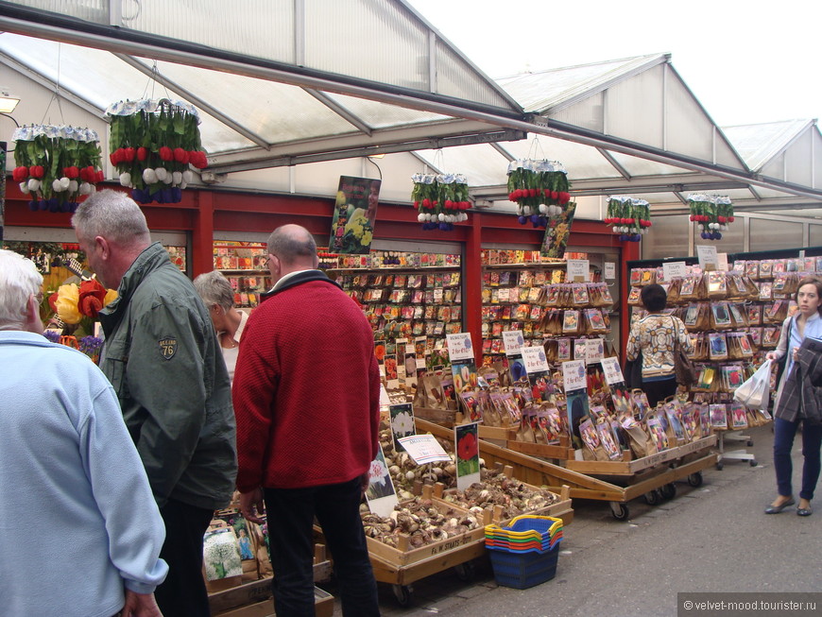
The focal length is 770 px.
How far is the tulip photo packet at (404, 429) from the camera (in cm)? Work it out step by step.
Edge pixels: (397, 404), (403, 450)
Real size ≈ 31.0 cm
Size in the image = √((403 - 397)² + (450 - 404)²) = 46 px
Depth = focal length · real size / size in the image = 770 · 31.0 / 46 = 518.9 cm
